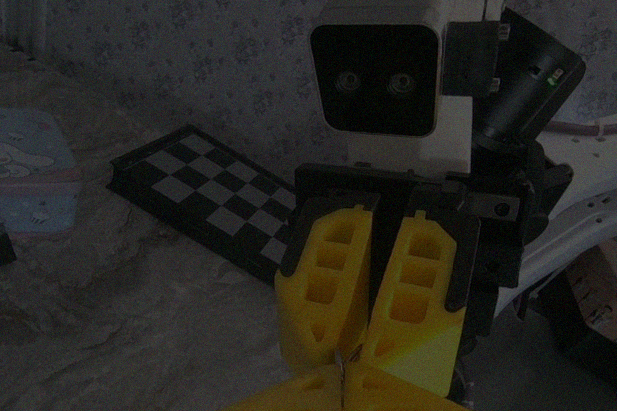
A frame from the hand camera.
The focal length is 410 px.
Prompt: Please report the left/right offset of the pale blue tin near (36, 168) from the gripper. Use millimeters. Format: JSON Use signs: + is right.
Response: {"right_mm": -299}

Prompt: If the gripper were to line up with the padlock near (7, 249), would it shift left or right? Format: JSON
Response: {"value": "left"}

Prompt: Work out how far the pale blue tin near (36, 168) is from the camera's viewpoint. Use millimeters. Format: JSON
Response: {"value_mm": 395}

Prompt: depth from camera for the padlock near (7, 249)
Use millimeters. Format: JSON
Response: {"value_mm": 381}

